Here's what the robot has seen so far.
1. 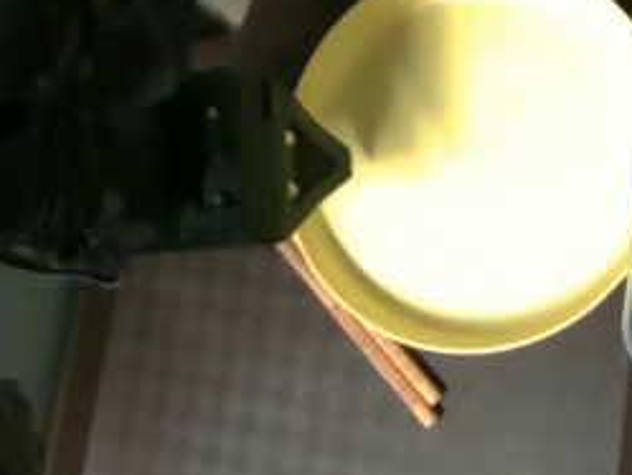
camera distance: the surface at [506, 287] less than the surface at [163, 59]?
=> no
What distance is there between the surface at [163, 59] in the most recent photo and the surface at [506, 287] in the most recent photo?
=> 19.0 cm
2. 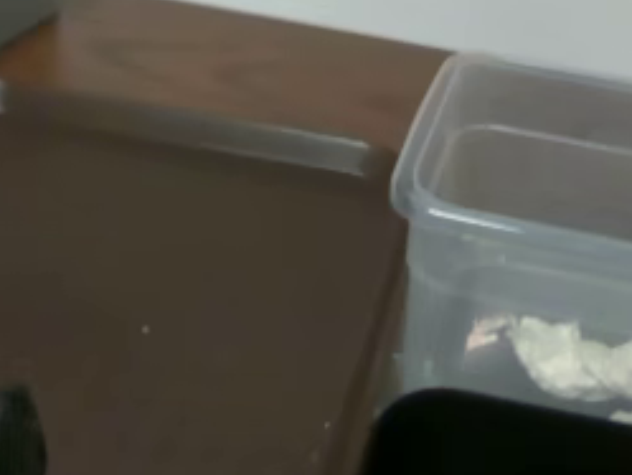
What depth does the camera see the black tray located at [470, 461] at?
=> 28.3 cm
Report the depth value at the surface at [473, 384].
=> 31.9 cm
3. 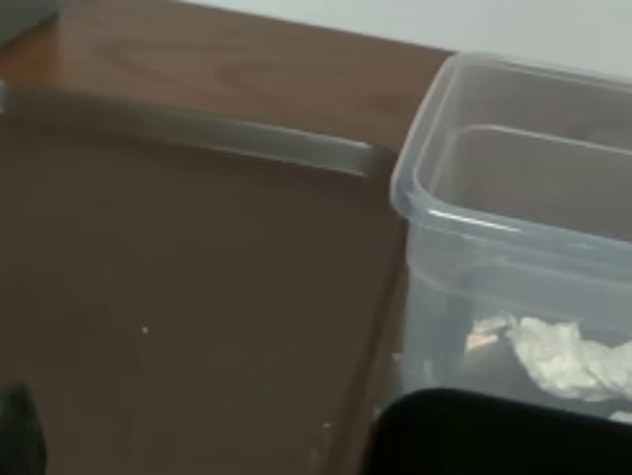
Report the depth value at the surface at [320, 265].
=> 39.0 cm
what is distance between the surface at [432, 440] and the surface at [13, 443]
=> 20.0 cm
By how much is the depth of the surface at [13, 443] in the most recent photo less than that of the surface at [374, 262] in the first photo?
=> 30.5 cm
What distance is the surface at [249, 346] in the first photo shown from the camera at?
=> 42.8 cm
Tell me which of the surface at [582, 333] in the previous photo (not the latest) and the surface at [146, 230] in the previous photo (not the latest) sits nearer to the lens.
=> the surface at [582, 333] in the previous photo (not the latest)
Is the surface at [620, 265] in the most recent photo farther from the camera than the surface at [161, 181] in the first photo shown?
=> no
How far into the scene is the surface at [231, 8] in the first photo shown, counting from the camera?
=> 32.4 cm
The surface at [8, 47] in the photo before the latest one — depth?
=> 57.3 cm
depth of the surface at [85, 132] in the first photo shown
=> 27.6 cm
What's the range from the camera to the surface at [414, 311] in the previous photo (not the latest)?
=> 28.0 cm
